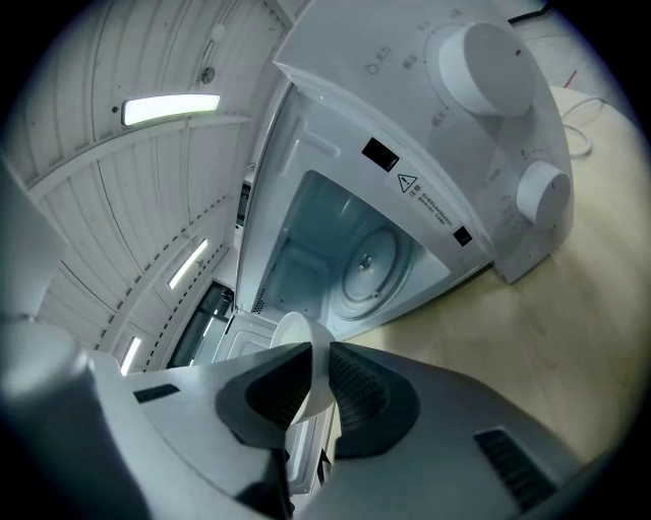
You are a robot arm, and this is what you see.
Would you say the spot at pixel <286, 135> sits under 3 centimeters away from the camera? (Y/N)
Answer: N
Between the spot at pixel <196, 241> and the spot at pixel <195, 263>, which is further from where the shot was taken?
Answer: The spot at pixel <195, 263>
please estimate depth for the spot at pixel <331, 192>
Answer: 36 centimeters
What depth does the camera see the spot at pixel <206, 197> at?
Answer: 256 centimeters
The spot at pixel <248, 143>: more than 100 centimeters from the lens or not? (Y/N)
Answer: Y
